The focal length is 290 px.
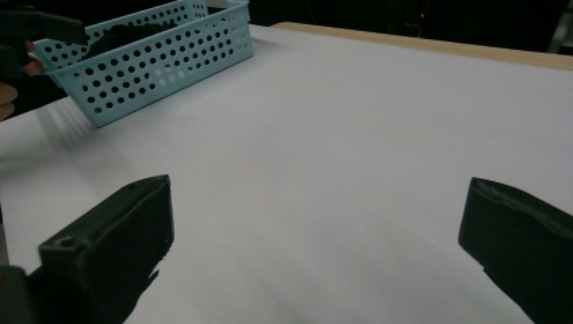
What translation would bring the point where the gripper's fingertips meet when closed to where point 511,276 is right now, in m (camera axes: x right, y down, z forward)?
(0.045, 0.021, -0.042)

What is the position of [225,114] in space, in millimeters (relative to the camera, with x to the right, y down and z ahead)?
(-75, -59, 362)

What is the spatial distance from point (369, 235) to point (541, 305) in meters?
0.137

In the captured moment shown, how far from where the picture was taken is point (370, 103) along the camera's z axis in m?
0.327

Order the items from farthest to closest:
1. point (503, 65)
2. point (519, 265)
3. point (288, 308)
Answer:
point (503, 65)
point (288, 308)
point (519, 265)

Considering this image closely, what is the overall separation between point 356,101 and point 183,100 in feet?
0.773

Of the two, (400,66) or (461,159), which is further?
(400,66)

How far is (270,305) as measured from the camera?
174mm

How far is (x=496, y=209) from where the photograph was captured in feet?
0.231

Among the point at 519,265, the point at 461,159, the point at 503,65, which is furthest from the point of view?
the point at 503,65

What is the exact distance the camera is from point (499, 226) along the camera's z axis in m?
0.071

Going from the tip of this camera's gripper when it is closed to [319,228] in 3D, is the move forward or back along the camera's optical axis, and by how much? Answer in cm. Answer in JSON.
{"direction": "forward", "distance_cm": 9.8}

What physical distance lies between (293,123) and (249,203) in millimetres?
118

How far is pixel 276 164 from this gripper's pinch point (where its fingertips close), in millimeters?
162

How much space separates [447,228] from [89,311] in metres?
0.201

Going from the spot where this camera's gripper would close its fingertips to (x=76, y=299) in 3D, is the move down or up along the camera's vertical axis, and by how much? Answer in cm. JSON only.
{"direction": "down", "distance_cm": 1.9}

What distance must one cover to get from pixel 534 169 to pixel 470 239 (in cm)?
19.6

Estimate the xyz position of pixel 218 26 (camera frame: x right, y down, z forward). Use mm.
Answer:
(-101, -203, 438)

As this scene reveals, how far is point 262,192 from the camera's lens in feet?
0.815

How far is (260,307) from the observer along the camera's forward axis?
0.571 ft

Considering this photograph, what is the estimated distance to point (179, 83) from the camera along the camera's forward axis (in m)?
0.428

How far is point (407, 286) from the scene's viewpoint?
0.169 metres

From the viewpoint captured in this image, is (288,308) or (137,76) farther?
(137,76)

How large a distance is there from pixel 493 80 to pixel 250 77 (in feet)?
1.000

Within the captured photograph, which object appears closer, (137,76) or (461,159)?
(461,159)

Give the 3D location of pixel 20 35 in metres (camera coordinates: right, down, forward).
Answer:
(-0.252, -0.120, 0.278)

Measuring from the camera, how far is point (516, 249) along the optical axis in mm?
67
